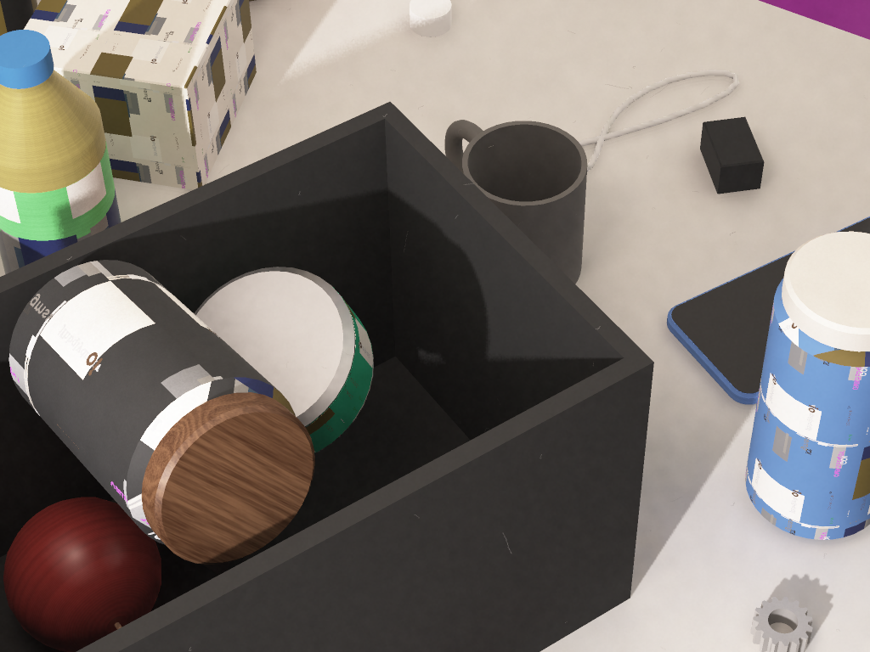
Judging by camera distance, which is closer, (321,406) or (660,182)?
(321,406)

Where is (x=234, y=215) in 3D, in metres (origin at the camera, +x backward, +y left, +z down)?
(-0.895, 0.092, -0.051)

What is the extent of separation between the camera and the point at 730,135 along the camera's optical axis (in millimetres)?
1121

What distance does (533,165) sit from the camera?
107.0 cm

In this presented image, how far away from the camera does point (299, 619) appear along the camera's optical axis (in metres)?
0.77

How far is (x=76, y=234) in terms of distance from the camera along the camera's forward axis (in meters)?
1.01

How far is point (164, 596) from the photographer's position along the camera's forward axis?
0.93 meters

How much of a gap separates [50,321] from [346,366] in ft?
0.42

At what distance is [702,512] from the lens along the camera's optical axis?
967mm

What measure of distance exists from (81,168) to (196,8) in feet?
0.55

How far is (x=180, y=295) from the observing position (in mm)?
908

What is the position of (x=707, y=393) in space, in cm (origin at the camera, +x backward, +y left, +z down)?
(-101.9, -14.2, 3.5)

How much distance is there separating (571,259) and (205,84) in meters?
0.23

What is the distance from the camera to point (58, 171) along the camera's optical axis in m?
0.98

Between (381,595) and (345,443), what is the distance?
0.20m

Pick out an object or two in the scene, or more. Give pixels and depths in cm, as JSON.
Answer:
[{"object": "box", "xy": [155, 77], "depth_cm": 107.6}, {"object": "gear", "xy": [784, 616], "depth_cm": 91.8}]

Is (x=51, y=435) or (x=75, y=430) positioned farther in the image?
(x=51, y=435)

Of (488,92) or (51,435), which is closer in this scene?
(51,435)
